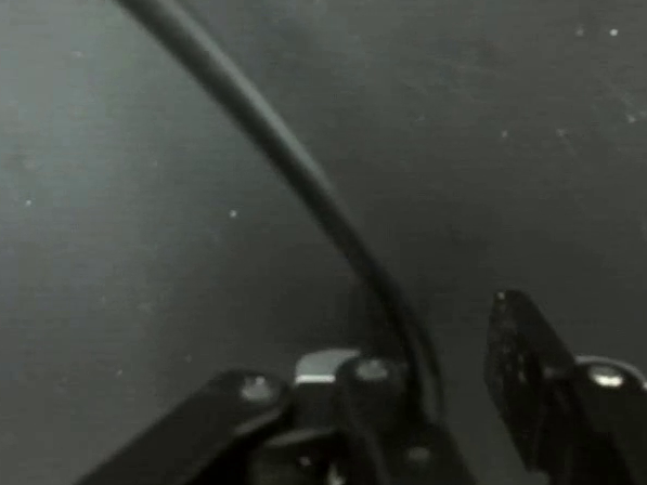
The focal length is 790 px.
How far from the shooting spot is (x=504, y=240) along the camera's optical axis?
0.183 m

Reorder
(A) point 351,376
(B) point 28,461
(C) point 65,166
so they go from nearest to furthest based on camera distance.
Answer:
(A) point 351,376
(C) point 65,166
(B) point 28,461

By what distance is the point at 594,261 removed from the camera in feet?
0.613

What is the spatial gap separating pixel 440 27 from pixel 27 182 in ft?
0.307

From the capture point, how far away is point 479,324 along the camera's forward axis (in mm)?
189

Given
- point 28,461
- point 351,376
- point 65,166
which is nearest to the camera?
point 351,376

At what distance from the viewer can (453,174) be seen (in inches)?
6.99

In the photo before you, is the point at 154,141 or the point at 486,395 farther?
the point at 486,395

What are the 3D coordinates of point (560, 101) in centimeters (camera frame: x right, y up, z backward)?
(5.1, 3.1, -17.5)

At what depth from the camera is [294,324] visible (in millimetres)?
184

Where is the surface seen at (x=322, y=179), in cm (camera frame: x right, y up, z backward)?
(0.0, 1.4, -17.5)

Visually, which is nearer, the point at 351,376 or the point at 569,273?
the point at 351,376

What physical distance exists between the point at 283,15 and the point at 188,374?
8.4 cm

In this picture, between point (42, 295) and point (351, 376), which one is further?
point (42, 295)

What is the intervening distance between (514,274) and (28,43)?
0.385 ft

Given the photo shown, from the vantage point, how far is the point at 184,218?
6.86 inches

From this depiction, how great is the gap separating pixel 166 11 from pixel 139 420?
0.094m

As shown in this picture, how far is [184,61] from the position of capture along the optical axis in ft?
0.539

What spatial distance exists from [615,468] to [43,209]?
0.124 metres

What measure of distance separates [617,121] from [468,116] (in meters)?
0.033

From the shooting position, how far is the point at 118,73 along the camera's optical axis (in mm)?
164

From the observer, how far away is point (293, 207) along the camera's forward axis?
176 millimetres

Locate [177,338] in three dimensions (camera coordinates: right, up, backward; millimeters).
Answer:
(-34, -22, -183)
